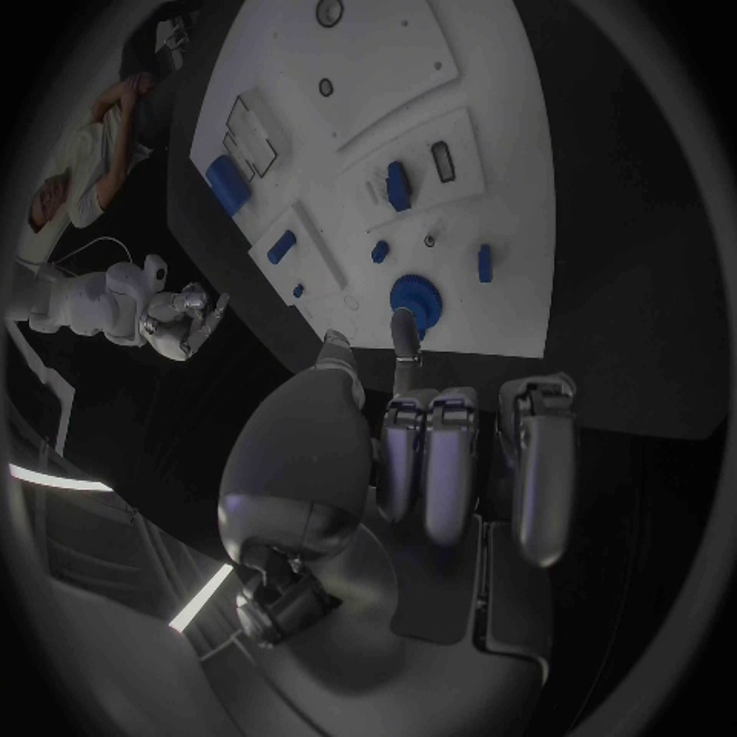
### Taking 100mm as the threshold, is the spot at (519,326) beyond it from the camera?
yes

### Let me know whether the spot at (290,309) is farther from the camera than 900mm.
no

### farther from camera: the spot at (271,321) or the spot at (439,160)? Reply in plain English.
Between the spot at (271,321) and the spot at (439,160), the greater distance from the camera belongs to the spot at (271,321).

### How far away does the spot at (264,154) sit from the point where this was shot (mm)? Reply in plain English.
In camera coordinates, the spot at (264,154) has a depth of 145mm.

